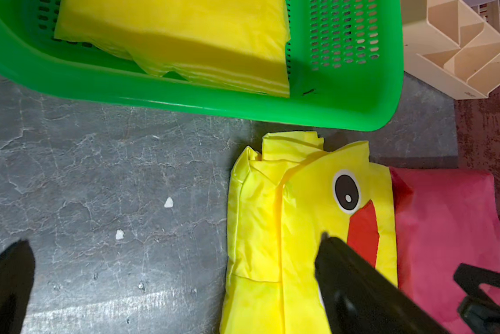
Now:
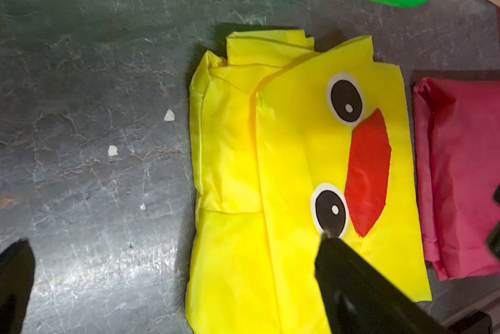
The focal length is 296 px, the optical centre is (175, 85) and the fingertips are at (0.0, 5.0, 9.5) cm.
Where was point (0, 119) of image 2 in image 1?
[31, 208]
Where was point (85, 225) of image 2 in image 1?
[91, 302]
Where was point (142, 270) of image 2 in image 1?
out of view
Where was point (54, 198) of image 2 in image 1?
[67, 278]
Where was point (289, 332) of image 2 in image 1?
out of view
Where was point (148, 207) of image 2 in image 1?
[145, 285]
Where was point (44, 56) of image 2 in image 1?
[71, 153]
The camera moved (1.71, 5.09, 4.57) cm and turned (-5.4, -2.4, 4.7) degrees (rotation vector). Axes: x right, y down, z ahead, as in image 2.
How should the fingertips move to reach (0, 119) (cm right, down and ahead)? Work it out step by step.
In image 1: (31, 208)
Lens distortion: small, but non-square pixels can throw off triangulation
Depth ≈ 17.8 cm
Right of the camera = (x - centre x) · depth / focal length = (0 - 175) · 17.8 / 296 = -10.5 cm
Down from the camera = (y - centre y) · depth / focal length = (119 - 85) · 17.8 / 296 = 2.0 cm
Offset = (right, down, depth) - fingertips = (-10.5, 2.0, 17.8) - (0.0, 5.0, 9.5) = (-10.5, -3.0, 8.3) cm
If I closed now, would that point be between the fingertips? no
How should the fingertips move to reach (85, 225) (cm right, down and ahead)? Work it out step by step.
In image 1: (91, 302)
Lens distortion: small
Without the rotation = (91, 302) rotated by (5.4, 2.4, -4.7) degrees = (125, 265)
Shift in x = 125 - 85 = 40 px
Pixels from centre = 125 - 175 = -50 px
Depth = (focal length · move right - pixels from centre · move ahead) / shift = (296 · 1.71 - (-50) · 4.57) / 40 = (506.16 - (-228.5)) / 40 = 734.66 / 40 = 18.4 cm
Right of the camera ≈ -5.6 cm
Down from the camera ≈ 8.1 cm
Offset = (right, down, depth) - fingertips = (-5.6, 8.1, 18.4) - (0.0, 5.0, 9.5) = (-5.6, 3.1, 8.9) cm
If I closed now, would that point be between the fingertips? no
